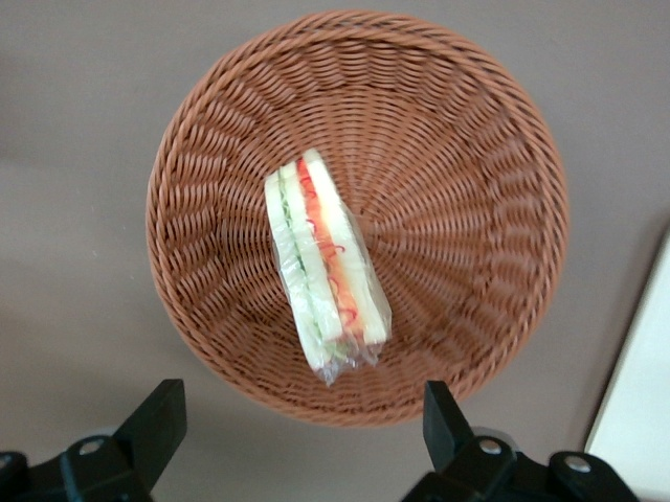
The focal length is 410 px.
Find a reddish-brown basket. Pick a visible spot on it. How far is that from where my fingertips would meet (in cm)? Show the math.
Where the fingertips would meet: pixel (307, 386), depth ≈ 16.3 cm
Reddish-brown basket: pixel (438, 151), depth ≈ 30.8 cm
Forward = object depth - fingertip depth = 30.8 - 16.3 = 14.5 cm
Right of the fingertips ≈ 8.8 cm
Down from the fingertips ≈ -13.2 cm
Distance = √(forward² + right² + down²) = √(14.5² + 8.8² + (-13.2)²) = 21.5 cm
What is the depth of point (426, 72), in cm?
27.3
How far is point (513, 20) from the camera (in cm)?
29.7
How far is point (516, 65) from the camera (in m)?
0.304
